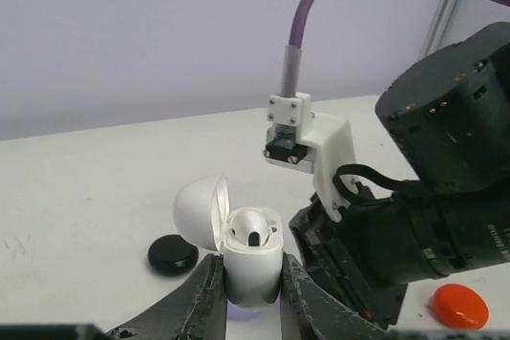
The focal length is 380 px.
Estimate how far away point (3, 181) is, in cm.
44.4
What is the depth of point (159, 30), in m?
0.552
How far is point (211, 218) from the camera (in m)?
0.123
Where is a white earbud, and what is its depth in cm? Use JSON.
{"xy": [249, 225], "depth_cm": 12.6}
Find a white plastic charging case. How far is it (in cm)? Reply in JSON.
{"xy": [202, 218], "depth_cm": 12.4}
